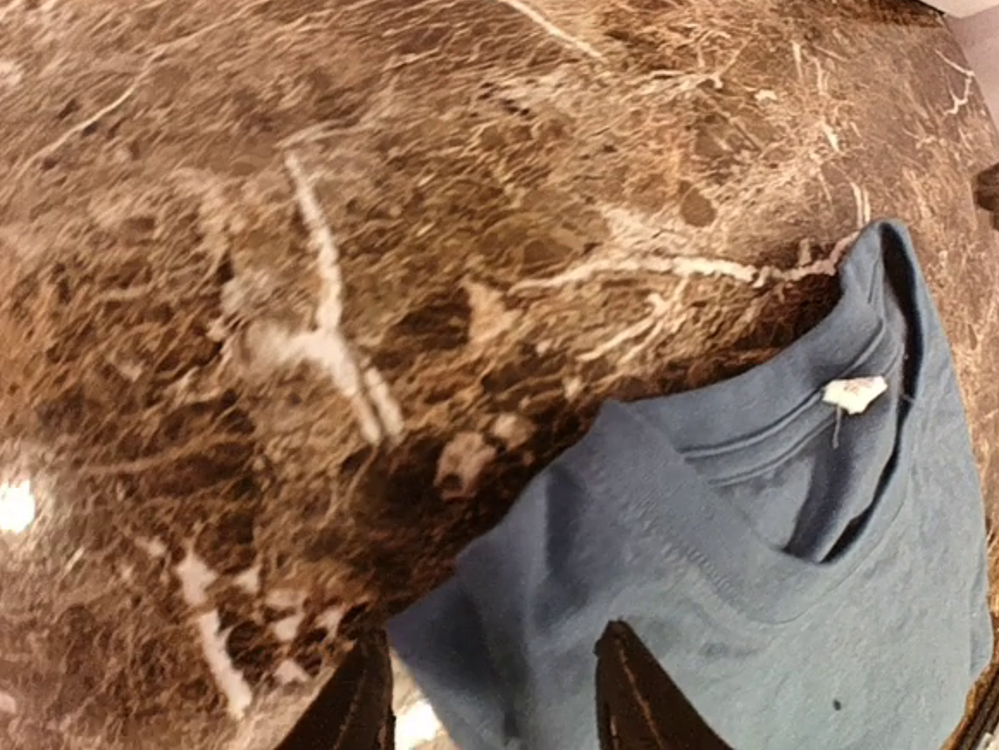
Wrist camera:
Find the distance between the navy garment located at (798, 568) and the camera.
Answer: Approximately 0.133 m
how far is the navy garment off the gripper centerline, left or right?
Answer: Right by 0.081 m
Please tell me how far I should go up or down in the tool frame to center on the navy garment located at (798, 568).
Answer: Down by 0.022 m
